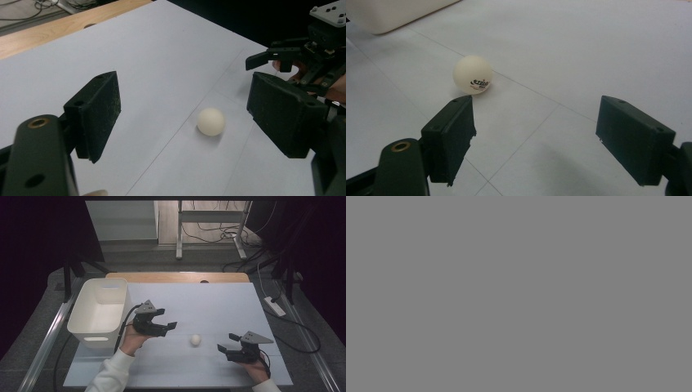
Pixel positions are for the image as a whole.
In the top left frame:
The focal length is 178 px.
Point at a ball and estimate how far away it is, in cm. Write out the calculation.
Position in the image: (210, 122)
Opposite edges: (196, 121), (225, 121)
Size in the image = 225 − 196 = 29 px
Real size ≈ 4.0 cm
Distance from the camera = focal length × real size / size in the image = 178 × 4.0 / 29 = 24.6 cm
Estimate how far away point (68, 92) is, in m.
0.267
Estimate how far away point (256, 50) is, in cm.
45.4
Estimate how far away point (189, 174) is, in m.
0.221
